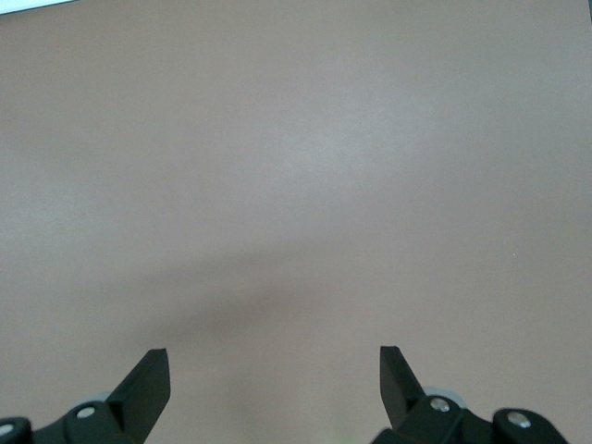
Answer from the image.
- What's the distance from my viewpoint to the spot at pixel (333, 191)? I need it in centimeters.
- 63.3 cm
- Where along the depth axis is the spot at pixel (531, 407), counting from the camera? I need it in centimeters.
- 67.4 cm
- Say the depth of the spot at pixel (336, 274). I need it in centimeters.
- 64.5 cm
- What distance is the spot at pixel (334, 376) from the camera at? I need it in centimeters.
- 66.2 cm
